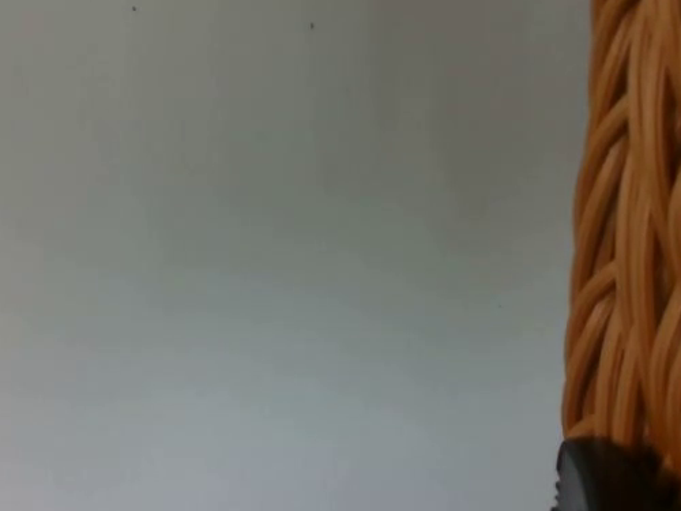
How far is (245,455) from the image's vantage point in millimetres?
258

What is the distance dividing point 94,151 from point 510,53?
0.146m

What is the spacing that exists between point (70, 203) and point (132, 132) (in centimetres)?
2.6

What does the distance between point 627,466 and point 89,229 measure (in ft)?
0.515

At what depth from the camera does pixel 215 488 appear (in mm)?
255

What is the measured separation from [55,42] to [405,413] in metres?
0.160

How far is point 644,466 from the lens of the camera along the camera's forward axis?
131mm

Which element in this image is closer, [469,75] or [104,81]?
[104,81]

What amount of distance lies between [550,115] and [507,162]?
2.5 cm

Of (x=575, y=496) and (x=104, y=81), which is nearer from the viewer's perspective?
(x=575, y=496)

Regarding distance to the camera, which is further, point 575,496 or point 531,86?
point 531,86

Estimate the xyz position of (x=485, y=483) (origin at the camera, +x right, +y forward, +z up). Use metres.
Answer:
(0.052, 0.303, -0.082)

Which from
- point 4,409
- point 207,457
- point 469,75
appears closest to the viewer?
point 4,409

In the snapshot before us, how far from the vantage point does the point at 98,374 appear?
0.235 meters

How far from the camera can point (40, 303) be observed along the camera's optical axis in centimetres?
22.6

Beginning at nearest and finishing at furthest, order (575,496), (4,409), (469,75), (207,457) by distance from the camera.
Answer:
(575,496)
(4,409)
(207,457)
(469,75)

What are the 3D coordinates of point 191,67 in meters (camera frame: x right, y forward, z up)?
(-0.043, 0.240, 0.054)

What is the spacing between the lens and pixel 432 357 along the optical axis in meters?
0.288

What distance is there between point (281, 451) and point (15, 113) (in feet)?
0.419

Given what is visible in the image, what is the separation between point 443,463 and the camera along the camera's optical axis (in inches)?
11.56

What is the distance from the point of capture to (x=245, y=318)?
0.254 metres

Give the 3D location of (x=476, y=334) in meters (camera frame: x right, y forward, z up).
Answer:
(0.048, 0.295, -0.028)

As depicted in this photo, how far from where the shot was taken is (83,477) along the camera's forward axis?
0.236 meters
